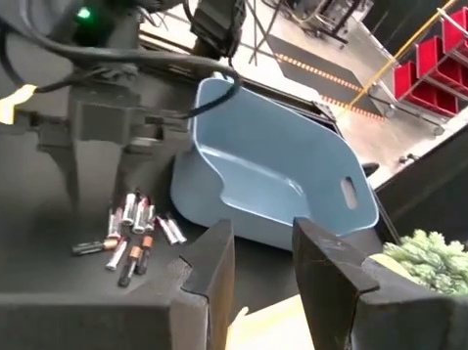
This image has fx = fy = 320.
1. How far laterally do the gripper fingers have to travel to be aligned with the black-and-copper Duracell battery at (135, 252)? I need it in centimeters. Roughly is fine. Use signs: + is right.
-11
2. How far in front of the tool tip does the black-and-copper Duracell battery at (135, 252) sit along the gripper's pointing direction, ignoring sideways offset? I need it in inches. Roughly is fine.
8
